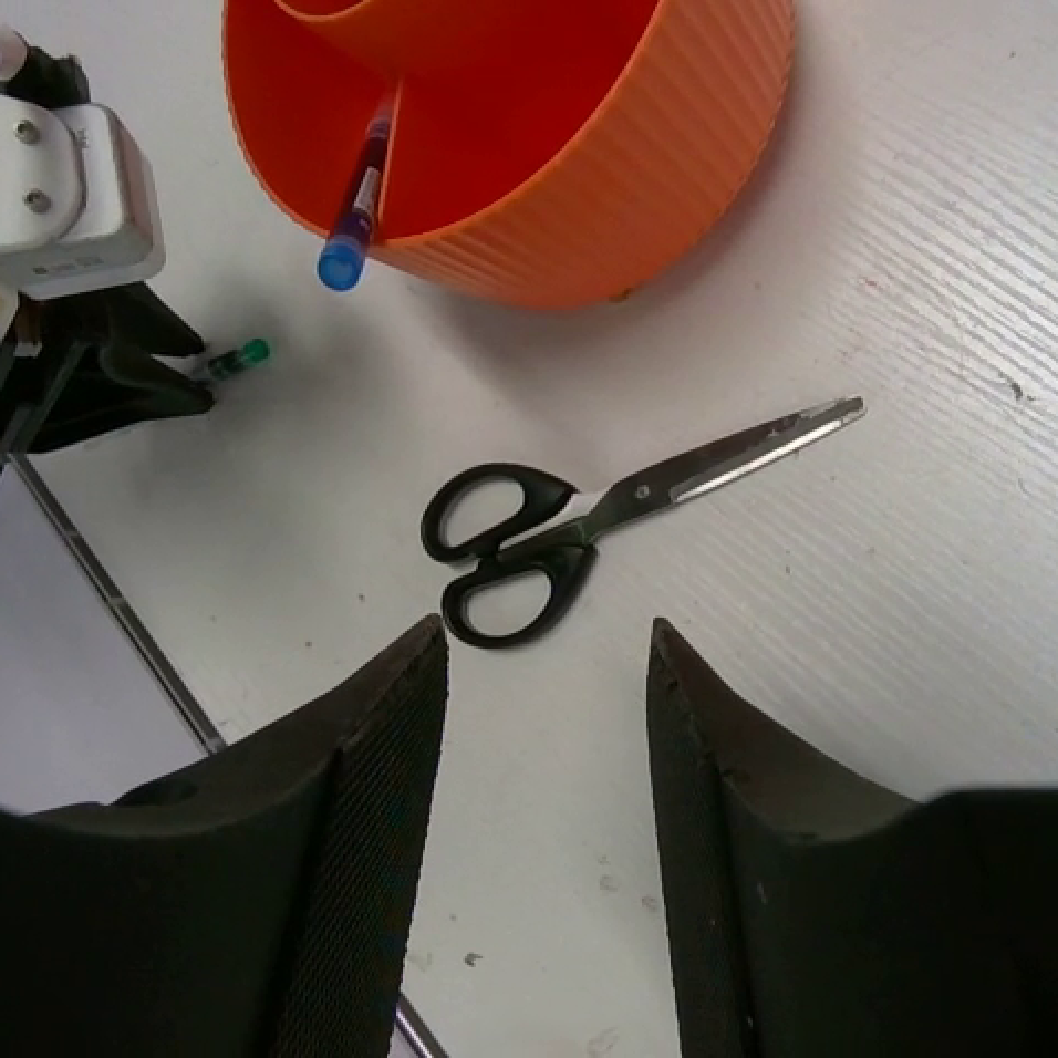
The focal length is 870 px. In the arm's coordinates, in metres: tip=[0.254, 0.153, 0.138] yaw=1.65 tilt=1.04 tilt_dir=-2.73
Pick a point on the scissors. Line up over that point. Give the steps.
Scissors: pixel (545, 538)
Going straight down, the gripper lands at: (771, 622)
Gap right in the picture ≈ -0.076 m
Gap up in the picture ≈ 0.027 m
Picture right, in the arm's axes = (cos(yaw), sin(yaw)) = (cos(1.65), sin(1.65)) = (-0.079, 0.997)
Picture up, in the arm's axes = (-sin(yaw), cos(yaw)) = (-0.997, -0.079)
Move = gap right × picture right + gap up × picture up = -0.076 × (-0.079, 0.997) + 0.027 × (-0.997, -0.079) = (-0.021, -0.078) m
New position = tip + move = (0.254, 0.153) + (-0.021, -0.078) = (0.233, 0.075) m
Distance to move = √((-0.021)² + (-0.078)²) = 0.081 m
Lined up already (within 0.02 m)? 0.081 ≥ 0.02, so no
